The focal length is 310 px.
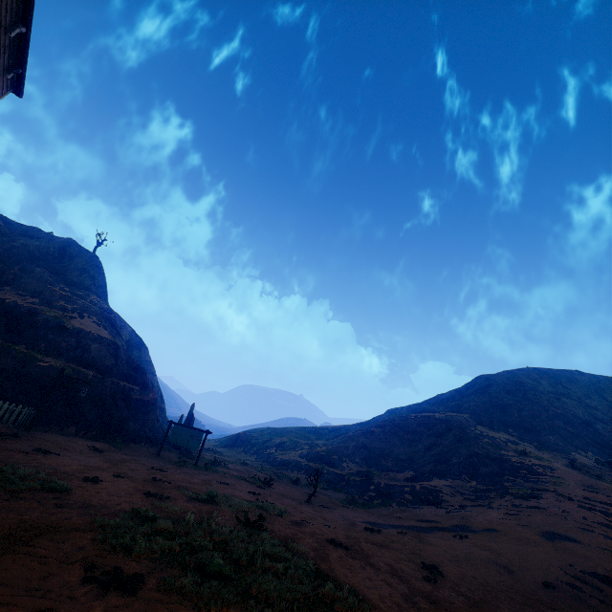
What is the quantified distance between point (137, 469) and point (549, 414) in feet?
149

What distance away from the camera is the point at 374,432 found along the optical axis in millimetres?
38125

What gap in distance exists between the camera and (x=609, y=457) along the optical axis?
1193 inches

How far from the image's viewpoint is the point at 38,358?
18.5m

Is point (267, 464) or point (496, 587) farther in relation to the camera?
point (267, 464)

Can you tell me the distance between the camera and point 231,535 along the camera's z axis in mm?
7551

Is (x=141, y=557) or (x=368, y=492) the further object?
(x=368, y=492)

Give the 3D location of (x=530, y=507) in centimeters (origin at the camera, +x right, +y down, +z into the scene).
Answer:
(1292, 1159, 1762)

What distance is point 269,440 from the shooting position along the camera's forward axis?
4850 cm

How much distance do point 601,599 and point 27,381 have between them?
26612 mm

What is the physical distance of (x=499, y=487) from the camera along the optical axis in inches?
860

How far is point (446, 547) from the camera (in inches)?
484

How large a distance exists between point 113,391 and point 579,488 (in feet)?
104

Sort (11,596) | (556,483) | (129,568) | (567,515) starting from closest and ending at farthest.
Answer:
(11,596), (129,568), (567,515), (556,483)

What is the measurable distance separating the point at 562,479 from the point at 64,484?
28437 mm

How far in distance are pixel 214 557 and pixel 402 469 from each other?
30.8 metres

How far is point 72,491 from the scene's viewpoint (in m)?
7.72

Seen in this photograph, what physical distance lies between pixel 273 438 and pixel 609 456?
4083 centimetres

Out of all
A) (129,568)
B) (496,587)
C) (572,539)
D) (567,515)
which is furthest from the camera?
(567,515)

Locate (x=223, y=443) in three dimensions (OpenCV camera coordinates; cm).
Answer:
(-1430, 2373, 5291)

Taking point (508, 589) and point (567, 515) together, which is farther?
point (567, 515)

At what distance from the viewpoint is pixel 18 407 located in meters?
14.4

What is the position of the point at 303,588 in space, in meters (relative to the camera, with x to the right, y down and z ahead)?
(-0.04, 5.22, 5.65)
